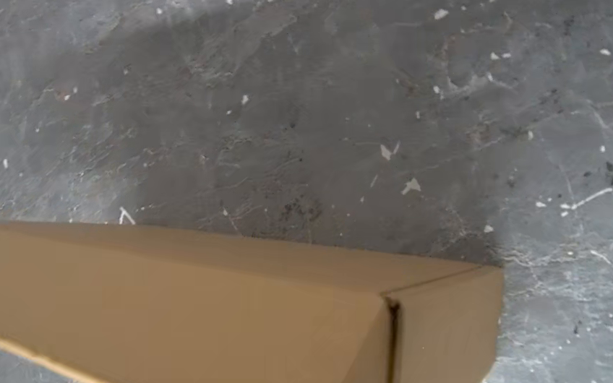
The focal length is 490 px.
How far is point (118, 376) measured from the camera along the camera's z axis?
0.419 feet

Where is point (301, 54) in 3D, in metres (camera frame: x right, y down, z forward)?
(-0.005, -0.084, 0.326)

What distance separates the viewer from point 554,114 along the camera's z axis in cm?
25.8

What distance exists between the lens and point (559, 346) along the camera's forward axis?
255 millimetres

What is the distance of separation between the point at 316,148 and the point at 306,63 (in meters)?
0.053

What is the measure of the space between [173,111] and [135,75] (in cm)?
5.3

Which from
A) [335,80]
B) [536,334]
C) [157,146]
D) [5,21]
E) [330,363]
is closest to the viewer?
[330,363]

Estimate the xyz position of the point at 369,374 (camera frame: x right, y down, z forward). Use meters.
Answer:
(0.015, 0.042, 0.120)

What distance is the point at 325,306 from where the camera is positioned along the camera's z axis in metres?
0.131

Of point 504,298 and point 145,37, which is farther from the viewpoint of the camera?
point 145,37

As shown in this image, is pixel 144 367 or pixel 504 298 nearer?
pixel 144 367

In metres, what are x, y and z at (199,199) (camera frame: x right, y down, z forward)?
(-0.084, 0.006, 0.368)

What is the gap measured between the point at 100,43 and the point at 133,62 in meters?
0.048

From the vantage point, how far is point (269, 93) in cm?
33.7

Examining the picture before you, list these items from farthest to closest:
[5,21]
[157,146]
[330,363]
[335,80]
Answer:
[5,21] > [157,146] > [335,80] > [330,363]

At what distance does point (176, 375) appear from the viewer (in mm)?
122

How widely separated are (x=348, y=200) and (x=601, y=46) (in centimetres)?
14.7

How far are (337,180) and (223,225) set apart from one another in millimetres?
97

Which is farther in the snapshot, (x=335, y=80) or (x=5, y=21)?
(x=5, y=21)

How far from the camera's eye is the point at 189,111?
1.226 feet

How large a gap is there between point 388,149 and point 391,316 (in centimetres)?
17.7

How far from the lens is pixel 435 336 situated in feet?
0.531

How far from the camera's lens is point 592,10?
25.1cm
